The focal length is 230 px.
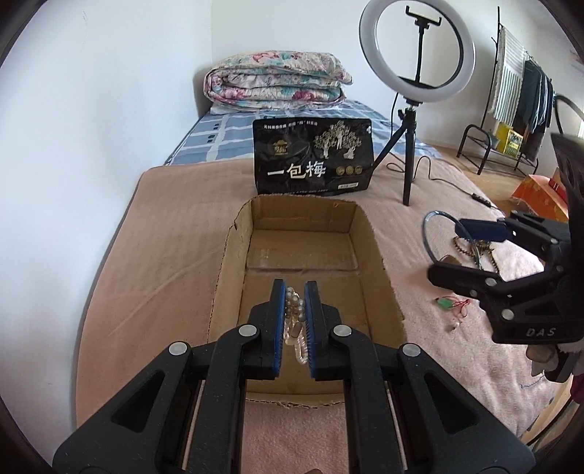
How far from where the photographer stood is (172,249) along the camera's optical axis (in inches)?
12.37

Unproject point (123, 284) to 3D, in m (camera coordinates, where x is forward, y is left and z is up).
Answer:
(0.256, 0.252, -0.081)

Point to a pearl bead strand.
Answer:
[294, 321]

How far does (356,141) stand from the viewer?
406 mm

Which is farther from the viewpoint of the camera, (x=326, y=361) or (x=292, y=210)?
(x=292, y=210)

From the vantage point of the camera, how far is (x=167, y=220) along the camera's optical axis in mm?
364

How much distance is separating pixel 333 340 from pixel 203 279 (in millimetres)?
247

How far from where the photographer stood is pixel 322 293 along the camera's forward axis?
0.272 m

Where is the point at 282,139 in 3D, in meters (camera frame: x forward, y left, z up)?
(0.370, 0.019, 0.158)

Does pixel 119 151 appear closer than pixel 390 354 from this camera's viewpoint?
No

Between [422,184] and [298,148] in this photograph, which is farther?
[422,184]

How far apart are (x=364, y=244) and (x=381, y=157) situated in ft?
0.943

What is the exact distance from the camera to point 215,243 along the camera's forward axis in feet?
1.085

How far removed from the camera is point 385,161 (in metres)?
0.574

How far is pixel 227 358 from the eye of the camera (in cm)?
6.1

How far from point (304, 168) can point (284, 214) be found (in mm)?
115

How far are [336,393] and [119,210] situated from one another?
1.590ft

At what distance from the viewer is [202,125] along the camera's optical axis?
853mm
